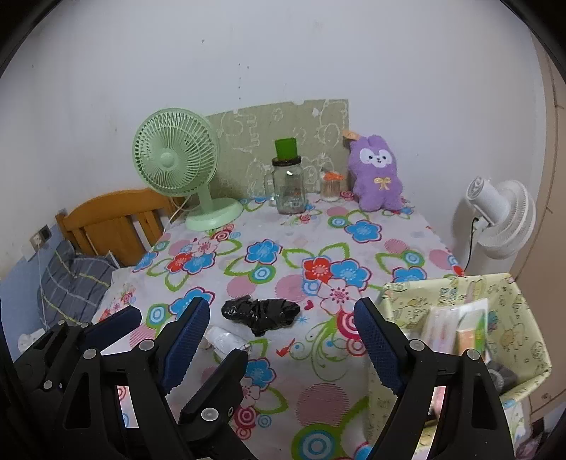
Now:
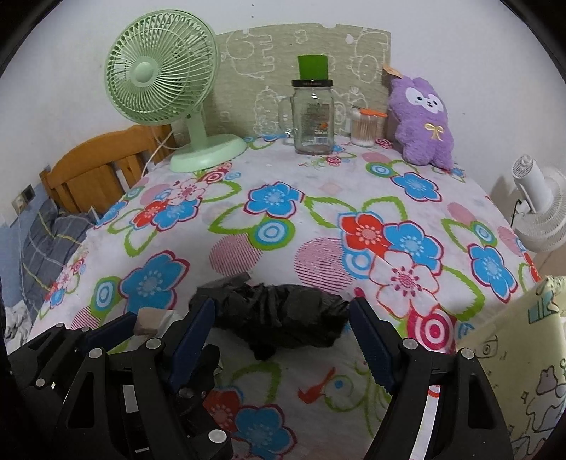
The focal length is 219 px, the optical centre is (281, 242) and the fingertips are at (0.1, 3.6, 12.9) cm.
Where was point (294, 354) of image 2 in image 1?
[274, 332]
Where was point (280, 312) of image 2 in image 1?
[265, 311]
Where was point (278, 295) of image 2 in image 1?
[264, 303]
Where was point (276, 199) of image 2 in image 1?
[265, 251]
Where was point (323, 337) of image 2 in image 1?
[285, 321]
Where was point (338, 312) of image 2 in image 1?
[291, 308]
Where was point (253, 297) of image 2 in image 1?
[252, 304]
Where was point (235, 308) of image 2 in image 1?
[243, 309]
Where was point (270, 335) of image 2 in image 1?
[261, 322]
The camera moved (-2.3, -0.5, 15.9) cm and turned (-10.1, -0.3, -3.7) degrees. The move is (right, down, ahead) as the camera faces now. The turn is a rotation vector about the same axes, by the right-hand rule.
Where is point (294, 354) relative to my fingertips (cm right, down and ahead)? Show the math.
Same point in image 1: (274, 332)
Lens distortion: small
Corrected for the turn = (274, 332) rotated by (10.1, 0.3, 3.7) degrees = (271, 289)
Disparity in y = 289 - 354 = -65 px
Pixels from centre = 289 - 242 = 47 px
Depth = (focal length * move down - pixels from centre * move ahead) / disparity = (219 * (-0.5) - 47 * 15.9) / (-65) = (-109.5 - 747.3) / (-65) = -856.8 / (-65) = 13.2 cm
Right of the camera ~ 0.9 cm
Down from the camera ~ 7.5 cm
From the fingertips = (right, down, depth) - fingertips = (0.9, 7.5, 13.2) - (0.1, 3.6, 12.9) = (0.8, 3.9, 0.3) cm
Between the fingers? no
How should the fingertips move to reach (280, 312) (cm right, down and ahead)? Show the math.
Same point in image 1: (265, 311)
Lens distortion: small
Corrected for the turn = (265, 311) rotated by (10.1, 0.3, 3.7) degrees = (264, 269)
Disparity in y = 269 - 312 = -43 px
Pixels from centre = 269 - 242 = 27 px
Depth = (focal length * move down - pixels from centre * move ahead) / disparity = (219 * (-0.5) - 27 * 15.9) / (-43) = (-109.5 - 429.3) / (-43) = -538.8 / (-43) = 12.5 cm
Right of the camera ~ -0.1 cm
Down from the camera ~ 4.2 cm
From the fingertips = (right, down, depth) - fingertips = (-0.1, 4.2, 12.5) - (0.1, 3.6, 12.9) = (-0.2, 0.6, -0.4) cm
Between the fingers? yes
